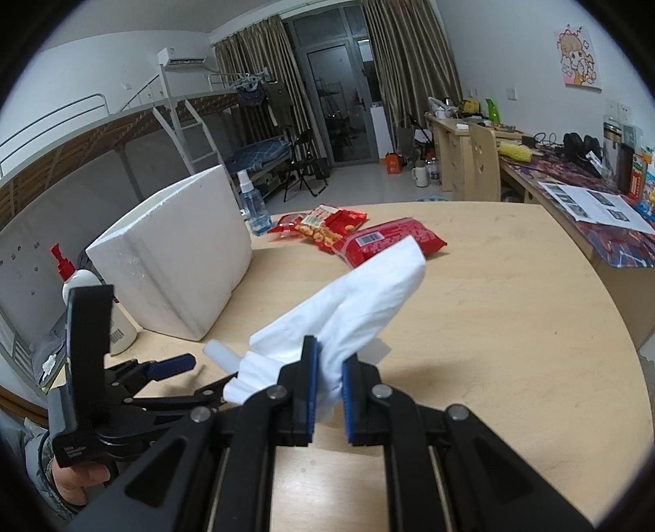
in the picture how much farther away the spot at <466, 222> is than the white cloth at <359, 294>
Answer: 23.6 cm
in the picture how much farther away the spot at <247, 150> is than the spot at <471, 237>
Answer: 284.5 cm
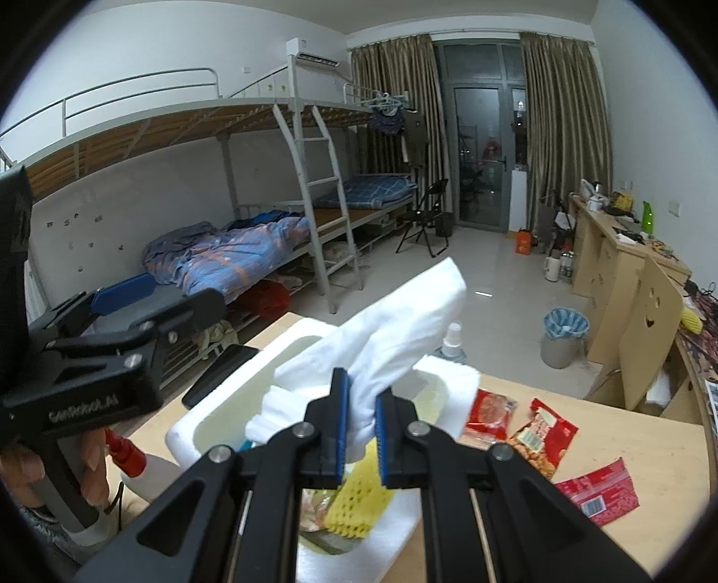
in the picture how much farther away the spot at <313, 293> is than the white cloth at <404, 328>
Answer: 211.9 cm
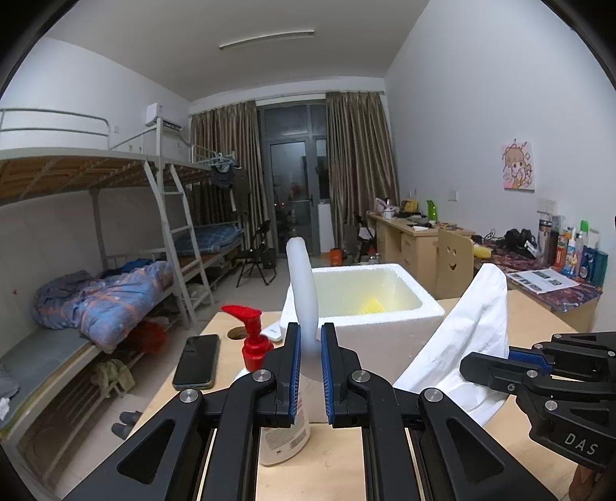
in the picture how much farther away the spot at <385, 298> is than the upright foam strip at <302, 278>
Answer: 24.3 cm
